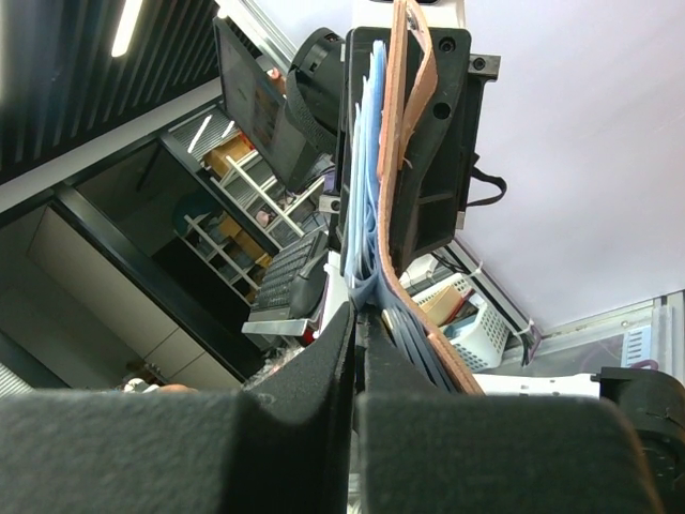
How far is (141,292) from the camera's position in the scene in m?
4.002

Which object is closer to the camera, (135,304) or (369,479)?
(369,479)

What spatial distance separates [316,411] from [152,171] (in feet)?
16.096

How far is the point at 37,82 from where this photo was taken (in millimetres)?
3085

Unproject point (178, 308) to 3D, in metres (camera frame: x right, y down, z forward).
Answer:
(-1.386, 0.442, 4.033)

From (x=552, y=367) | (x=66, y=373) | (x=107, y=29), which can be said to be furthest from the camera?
(x=66, y=373)

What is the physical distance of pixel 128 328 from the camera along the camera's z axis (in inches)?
169.58

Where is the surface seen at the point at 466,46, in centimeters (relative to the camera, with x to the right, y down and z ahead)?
(5.5, -9.4, 20.0)

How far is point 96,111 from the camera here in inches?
150.34

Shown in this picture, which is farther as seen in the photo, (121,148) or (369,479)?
(121,148)

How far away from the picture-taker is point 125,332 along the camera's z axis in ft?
14.268

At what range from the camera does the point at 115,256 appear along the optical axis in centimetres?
392.0

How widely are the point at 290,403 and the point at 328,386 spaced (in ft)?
0.036

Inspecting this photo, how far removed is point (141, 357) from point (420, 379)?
4823mm

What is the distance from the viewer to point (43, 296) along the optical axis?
4247 millimetres

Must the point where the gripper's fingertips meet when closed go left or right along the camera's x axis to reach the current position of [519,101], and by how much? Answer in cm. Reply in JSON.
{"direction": "right", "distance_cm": 22.3}

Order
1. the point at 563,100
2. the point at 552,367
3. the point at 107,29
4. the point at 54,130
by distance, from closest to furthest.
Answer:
the point at 563,100, the point at 552,367, the point at 107,29, the point at 54,130

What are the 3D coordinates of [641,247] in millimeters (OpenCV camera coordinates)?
(416, -12, 605)

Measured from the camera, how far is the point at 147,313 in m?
4.103

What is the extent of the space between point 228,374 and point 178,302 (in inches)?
29.74

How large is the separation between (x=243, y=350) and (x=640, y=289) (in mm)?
3930

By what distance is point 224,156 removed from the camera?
4.350m

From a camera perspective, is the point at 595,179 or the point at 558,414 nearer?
the point at 558,414

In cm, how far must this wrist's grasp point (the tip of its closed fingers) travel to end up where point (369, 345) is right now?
4.5

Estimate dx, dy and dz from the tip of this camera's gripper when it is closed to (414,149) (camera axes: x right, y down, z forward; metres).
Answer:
(0.025, -0.064, 0.042)

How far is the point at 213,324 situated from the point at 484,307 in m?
3.735

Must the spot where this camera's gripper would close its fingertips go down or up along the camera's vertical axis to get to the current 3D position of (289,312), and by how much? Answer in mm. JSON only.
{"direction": "down", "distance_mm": 61}
